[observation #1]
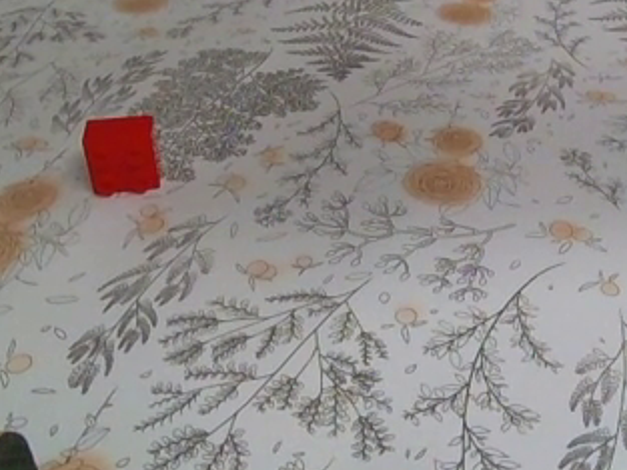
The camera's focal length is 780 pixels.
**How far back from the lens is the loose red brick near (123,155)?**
37.9 cm

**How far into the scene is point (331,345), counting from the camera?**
30.9 cm

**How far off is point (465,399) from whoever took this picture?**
28.5 cm

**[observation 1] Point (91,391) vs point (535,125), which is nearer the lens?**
Point (91,391)

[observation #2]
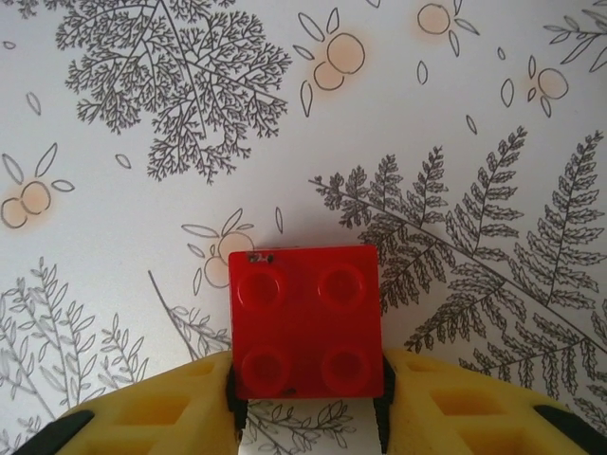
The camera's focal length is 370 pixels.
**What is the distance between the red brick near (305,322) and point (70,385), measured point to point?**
7.5 cm

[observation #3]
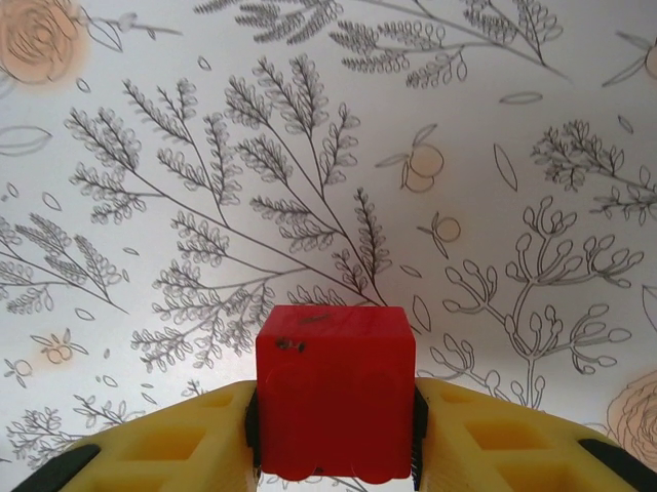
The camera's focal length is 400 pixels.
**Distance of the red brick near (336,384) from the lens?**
8.0 cm

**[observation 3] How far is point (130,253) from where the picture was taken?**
12.4 cm

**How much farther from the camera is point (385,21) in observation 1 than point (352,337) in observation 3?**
46.8 cm

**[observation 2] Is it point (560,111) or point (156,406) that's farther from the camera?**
Point (560,111)

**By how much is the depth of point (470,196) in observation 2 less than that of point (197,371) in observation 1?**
20.9 cm

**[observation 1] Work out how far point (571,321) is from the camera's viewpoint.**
31.3 cm

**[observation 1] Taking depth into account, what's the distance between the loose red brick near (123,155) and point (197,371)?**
12.7 cm

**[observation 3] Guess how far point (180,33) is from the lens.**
11.3 cm

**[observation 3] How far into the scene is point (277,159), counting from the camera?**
11.6 cm

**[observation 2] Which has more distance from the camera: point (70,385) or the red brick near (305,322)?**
Point (70,385)

